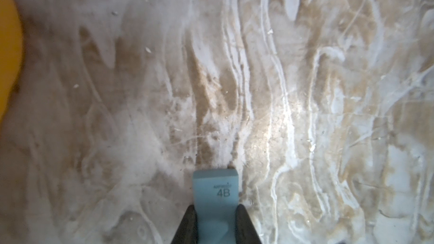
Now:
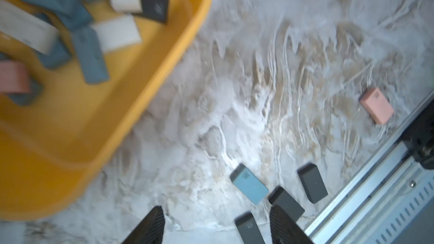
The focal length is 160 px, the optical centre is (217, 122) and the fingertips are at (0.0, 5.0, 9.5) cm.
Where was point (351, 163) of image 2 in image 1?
[430, 232]
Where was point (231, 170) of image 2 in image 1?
out of view
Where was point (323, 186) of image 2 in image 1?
out of view
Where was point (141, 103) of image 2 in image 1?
out of view
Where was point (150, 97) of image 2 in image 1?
out of view
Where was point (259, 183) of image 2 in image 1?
out of view
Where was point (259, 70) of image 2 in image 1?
[207, 79]
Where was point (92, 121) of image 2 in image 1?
out of view
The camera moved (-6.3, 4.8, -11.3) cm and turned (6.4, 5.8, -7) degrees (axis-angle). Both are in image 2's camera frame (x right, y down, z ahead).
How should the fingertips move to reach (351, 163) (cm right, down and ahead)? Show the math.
In image 1: (430, 232)
Lens distortion: small
Without the rotation = (430, 232) rotated by (-6.4, -5.8, 7) degrees = (392, 269)
Shift in y = 269 - 163 = 106 px
Pixels from centre = 269 - 122 = 147 px
Depth = (focal length * move down - pixels from centre * move ahead) / shift = (160 * 4.8 - 147 * (-11.3)) / 106 = (768 - (-1661.1)) / 106 = 2429.1 / 106 = 22.9 cm
Right of the camera: about 19.2 cm
Down from the camera: about 5.5 cm
Offset = (right, down, depth) - fingertips = (19.2, 5.5, 22.9) - (0.0, 5.0, 9.5) = (19.2, 0.5, 13.4) cm
Between the fingers? no
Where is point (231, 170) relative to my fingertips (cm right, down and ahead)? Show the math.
In image 1: out of view, so can't triangulate
Estimated depth: about 20.4 cm
Right of the camera: about 1.8 cm
Down from the camera: about 5.7 cm
Offset = (right, down, depth) - fingertips = (1.8, 5.7, 20.4) - (0.0, 5.0, 9.5) = (1.8, 0.7, 10.9) cm
Between the fingers? no
